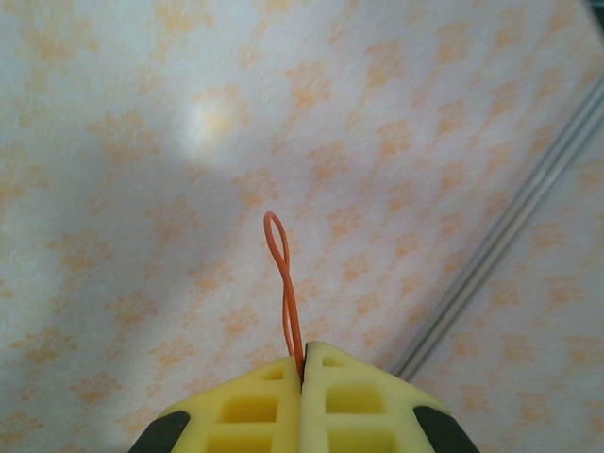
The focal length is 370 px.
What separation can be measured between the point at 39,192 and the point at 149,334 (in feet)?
0.688

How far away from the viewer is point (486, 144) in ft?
1.807

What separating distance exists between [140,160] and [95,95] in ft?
0.214

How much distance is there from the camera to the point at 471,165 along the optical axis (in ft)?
1.833

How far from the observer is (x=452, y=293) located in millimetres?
702

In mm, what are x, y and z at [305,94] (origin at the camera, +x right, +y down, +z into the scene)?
(8, -138, 386)

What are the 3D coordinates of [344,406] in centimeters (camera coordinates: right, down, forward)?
(0.9, 3.5, 7.2)

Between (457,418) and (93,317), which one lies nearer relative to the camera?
(93,317)

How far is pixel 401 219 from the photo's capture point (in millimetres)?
549

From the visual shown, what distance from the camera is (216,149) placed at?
372 millimetres

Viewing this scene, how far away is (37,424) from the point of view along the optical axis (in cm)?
43.7

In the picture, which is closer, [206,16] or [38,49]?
[38,49]

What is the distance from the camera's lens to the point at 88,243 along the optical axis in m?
0.360

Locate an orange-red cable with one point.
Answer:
(286, 293)

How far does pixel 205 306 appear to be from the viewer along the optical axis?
465mm

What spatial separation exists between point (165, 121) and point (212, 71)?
2.46 inches

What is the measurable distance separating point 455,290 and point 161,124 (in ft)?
1.953

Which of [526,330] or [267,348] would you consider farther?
[526,330]
